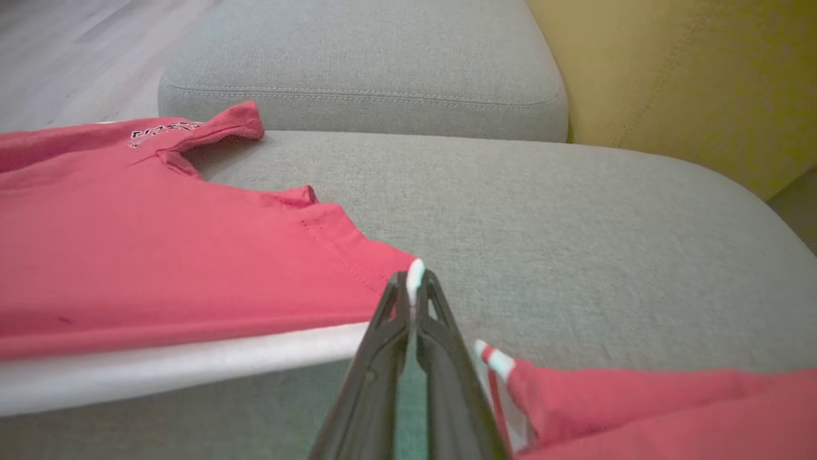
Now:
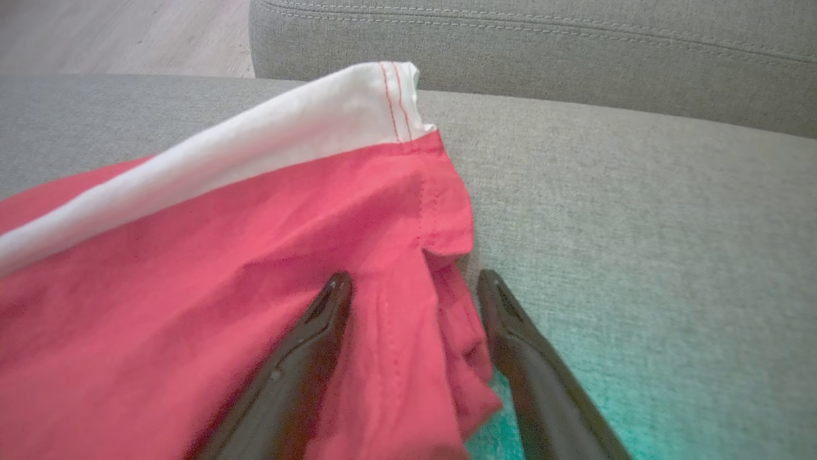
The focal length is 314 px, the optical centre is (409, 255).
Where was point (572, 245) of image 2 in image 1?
[314, 179]
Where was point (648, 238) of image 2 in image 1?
[351, 174]
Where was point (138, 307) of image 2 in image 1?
[87, 212]
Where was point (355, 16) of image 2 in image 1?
[232, 93]
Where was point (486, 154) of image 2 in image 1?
[284, 149]
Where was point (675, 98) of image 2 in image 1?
[433, 131]
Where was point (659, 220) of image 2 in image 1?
[359, 167]
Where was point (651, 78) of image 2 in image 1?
[416, 121]
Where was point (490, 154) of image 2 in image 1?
[286, 149]
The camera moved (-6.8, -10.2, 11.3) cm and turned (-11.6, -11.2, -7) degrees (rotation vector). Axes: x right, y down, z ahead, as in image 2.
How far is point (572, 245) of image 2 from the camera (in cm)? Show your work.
Match in image 1: (314, 179)
Lens distortion: small
Without the rotation = (314, 179) rotated by (11.6, 11.2, 7) degrees = (388, 104)
Parallax in x = 388 - 572 = -184 px
Pixels from centre = 388 - 409 = -21 px
Depth = (focal length · move right - pixels from centre · move ahead) / parallax = (314 · (-6.8) - (-21) · 11.3) / (-184) = (-2135.2 - (-237.3)) / (-184) = -1897.9 / (-184) = 10.3 cm
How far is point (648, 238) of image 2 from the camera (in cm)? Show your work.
Match in image 1: (351, 174)
Lens distortion: small
Without the rotation = (351, 174) rotated by (11.6, 11.2, 7) degrees = (426, 100)
Parallax in x = 426 - 648 = -222 px
Pixels from centre = 426 - 409 = 17 px
Depth = (focal length · move right - pixels from centre · move ahead) / parallax = (314 · (-6.8) - 17 · 11.3) / (-222) = (-2135.2 - 192.1) / (-222) = -2327.3 / (-222) = 10.5 cm
